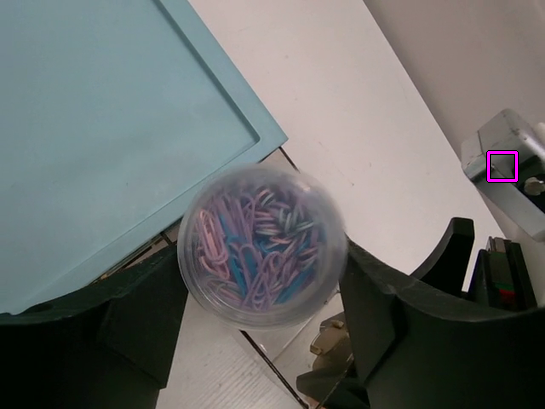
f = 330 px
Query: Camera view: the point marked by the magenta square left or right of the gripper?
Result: Right.
